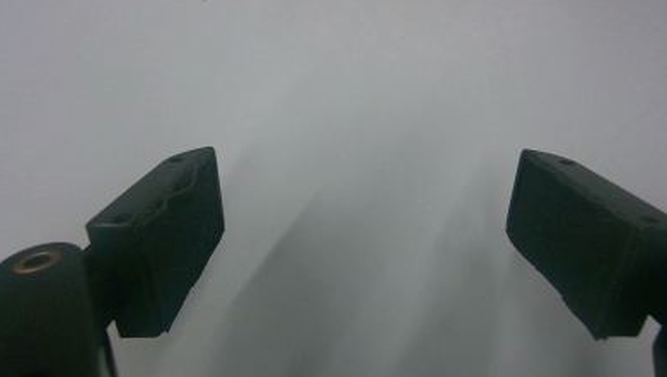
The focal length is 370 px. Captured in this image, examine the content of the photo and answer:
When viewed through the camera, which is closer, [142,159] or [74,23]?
[142,159]

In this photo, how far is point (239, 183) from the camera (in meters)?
0.126

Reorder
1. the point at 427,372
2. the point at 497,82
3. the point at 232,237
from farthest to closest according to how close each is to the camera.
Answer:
the point at 497,82 > the point at 232,237 > the point at 427,372

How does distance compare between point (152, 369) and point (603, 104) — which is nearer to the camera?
point (152, 369)

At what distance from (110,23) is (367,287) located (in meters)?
0.167

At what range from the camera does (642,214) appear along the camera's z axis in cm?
6.7

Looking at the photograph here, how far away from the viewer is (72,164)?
13.5cm

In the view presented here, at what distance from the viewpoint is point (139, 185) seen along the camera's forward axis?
7.7cm

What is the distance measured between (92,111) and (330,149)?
9.6 cm

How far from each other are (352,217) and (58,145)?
0.374 feet

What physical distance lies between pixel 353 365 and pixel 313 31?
5.13 inches

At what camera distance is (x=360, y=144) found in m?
0.130

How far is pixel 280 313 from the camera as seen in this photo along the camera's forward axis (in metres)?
0.106

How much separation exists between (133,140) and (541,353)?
0.149m

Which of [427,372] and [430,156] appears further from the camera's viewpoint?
[430,156]

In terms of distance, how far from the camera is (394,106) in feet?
0.447

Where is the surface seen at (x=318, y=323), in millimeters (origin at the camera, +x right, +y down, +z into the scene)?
(-4, 38, 104)

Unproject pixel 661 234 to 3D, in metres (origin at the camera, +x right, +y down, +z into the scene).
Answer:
(0.058, 0.008, 0.063)

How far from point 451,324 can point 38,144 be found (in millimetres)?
159

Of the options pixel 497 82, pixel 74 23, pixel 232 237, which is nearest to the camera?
pixel 232 237

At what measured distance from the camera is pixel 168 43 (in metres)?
0.161

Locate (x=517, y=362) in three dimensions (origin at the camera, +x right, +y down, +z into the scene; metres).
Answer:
(0.048, 0.045, 0.095)

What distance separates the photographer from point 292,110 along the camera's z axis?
5.47 inches
